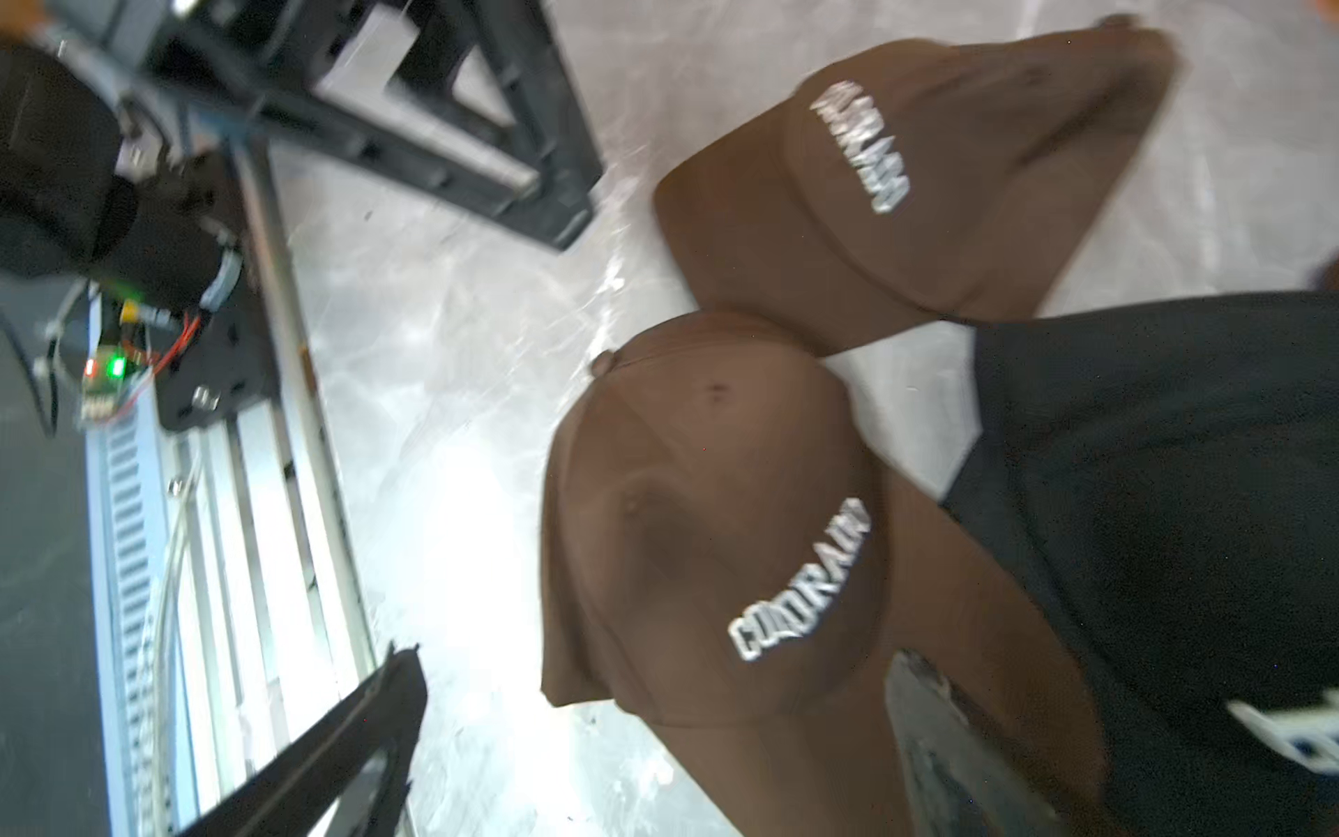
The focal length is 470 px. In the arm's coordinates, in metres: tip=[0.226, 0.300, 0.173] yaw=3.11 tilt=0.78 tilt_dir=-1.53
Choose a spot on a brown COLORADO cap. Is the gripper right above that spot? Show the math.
Brown COLORADO cap: at (904, 201)
Going straight down, the gripper lands at: (673, 628)
Gap right in the picture ≈ 0.118 m
Gap up in the picture ≈ 0.187 m
Picture right, in the arm's axes = (cos(yaw), sin(yaw)) = (cos(3.11), sin(3.11)) = (-1.000, 0.032)
Picture up, in the arm's axes = (-sin(yaw), cos(yaw)) = (-0.032, -1.000)
Move = gap right * picture right + gap up * picture up = 0.118 * (-1.000, 0.032) + 0.187 * (-0.032, -1.000) = (-0.124, -0.183) m
Target = tip + move = (0.226, 0.300) + (-0.124, -0.183) = (0.102, 0.117) m
Distance to move = sqrt((-0.124)^2 + (-0.183)^2) = 0.221 m
Lined up (within 0.02 m)? 0.221 >= 0.02, so no
